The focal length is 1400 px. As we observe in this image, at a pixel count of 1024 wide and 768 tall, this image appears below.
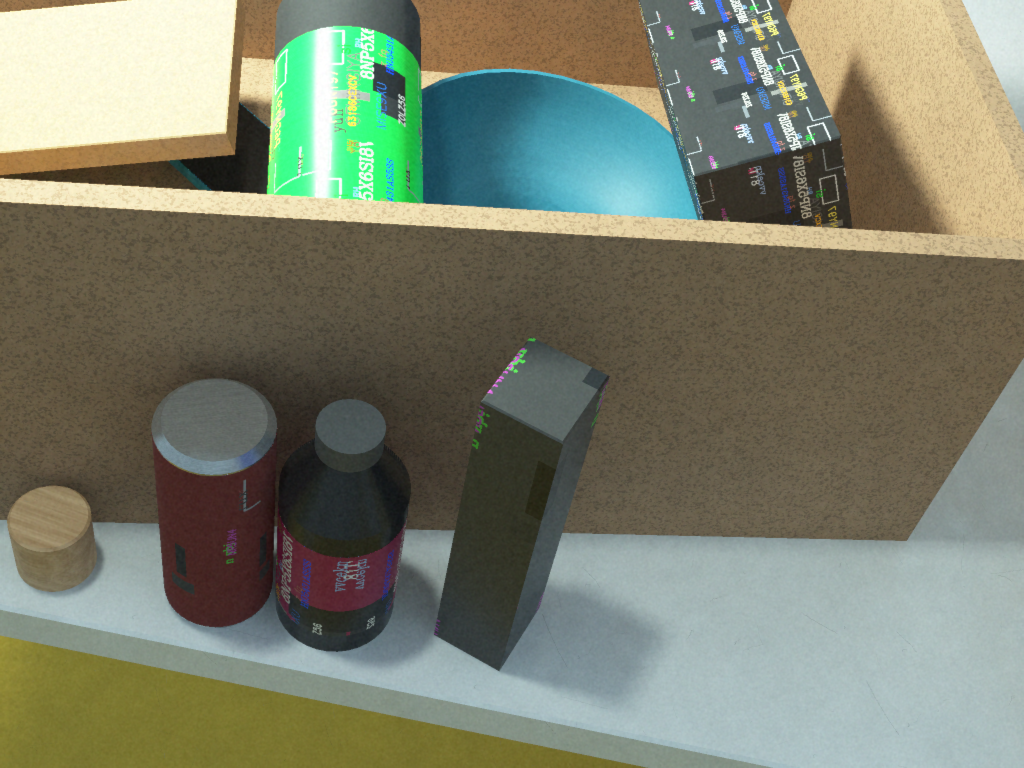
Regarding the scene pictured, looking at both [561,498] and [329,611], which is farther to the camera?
[329,611]

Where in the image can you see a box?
(517, 498)

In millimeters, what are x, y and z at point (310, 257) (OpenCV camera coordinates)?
(-84, -53, 583)

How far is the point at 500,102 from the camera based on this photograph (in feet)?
2.716

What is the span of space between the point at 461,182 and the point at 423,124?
0.138 ft

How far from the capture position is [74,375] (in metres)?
0.629

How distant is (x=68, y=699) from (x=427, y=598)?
1.053 m

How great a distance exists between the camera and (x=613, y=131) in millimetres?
834

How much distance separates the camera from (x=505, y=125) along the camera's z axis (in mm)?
833

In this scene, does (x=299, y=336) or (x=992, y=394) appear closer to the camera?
(x=299, y=336)

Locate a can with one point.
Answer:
(216, 499)

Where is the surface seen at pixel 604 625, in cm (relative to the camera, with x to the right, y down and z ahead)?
(4.8, 12.4, 72.0)

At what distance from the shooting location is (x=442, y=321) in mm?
618

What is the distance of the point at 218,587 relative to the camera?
25.79 inches

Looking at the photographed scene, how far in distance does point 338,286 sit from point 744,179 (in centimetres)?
20.6

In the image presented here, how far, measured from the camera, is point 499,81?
82.2cm

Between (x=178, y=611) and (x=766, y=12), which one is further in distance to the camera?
(x=766, y=12)

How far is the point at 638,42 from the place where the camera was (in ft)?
3.225

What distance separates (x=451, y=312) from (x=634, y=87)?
45.2 cm
